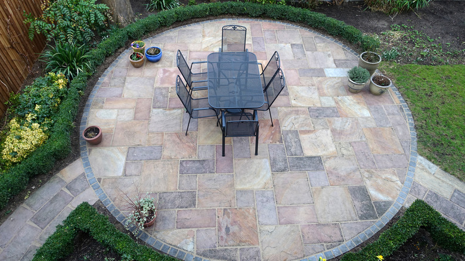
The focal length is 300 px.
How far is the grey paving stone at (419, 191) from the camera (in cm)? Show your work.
Edge pixels: (411, 187), (425, 195)
Physical span ≈ 24.0 cm
Span in pixels = √((425 − 411)² + (195 − 187)²) = 16 px
Depth = focal length × physical span / span in pixels = 300 × 24.0 / 16 = 450.0 cm
